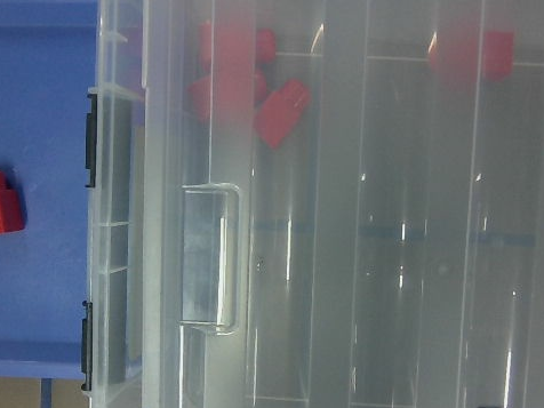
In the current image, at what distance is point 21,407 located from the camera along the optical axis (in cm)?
48.0

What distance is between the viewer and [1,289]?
0.48 meters

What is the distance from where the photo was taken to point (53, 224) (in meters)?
0.47

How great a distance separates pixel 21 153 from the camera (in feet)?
1.54

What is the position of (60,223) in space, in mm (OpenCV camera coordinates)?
(-189, 17, 472)

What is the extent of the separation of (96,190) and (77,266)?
202 mm

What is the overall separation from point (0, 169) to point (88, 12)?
15.9 centimetres

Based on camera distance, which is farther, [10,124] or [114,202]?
[10,124]

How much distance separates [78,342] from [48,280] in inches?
2.44

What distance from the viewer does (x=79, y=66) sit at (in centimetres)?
46.4

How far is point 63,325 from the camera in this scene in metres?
0.47

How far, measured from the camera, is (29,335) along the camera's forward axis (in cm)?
47.6

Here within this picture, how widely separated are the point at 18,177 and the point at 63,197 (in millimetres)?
44

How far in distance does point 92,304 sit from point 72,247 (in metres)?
0.19

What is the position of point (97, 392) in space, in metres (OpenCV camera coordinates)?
(-0.100, 0.108, 0.299)

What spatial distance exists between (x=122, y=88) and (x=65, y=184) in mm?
203

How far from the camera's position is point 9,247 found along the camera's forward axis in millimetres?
475

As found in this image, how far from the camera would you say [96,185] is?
29.5 centimetres

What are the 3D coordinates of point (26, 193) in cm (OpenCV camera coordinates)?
(-21.8, -0.9, 47.2)
